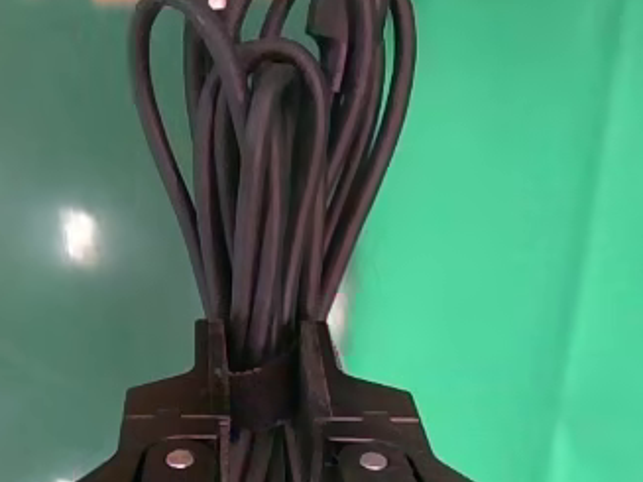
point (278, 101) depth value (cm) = 15
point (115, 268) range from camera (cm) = 53
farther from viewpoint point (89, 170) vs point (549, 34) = point (89, 170)
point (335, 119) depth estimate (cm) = 16
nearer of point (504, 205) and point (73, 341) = point (504, 205)
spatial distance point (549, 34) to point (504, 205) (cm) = 7
